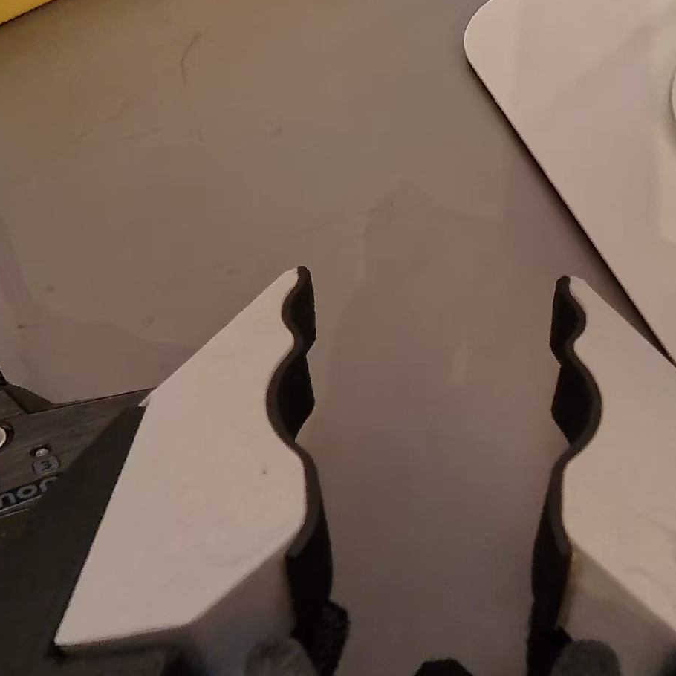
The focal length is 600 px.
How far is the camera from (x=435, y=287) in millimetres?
191

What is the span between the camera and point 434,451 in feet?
0.547

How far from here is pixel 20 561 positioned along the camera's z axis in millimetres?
75

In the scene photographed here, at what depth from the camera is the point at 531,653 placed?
0.444 feet

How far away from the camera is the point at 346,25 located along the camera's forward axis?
269mm

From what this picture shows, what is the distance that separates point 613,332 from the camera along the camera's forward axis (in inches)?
4.03

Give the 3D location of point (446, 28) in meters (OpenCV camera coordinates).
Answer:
(0.050, -0.131, 0.247)

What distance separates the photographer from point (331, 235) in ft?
0.711

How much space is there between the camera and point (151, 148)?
27.2cm

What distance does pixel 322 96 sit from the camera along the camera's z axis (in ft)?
0.827
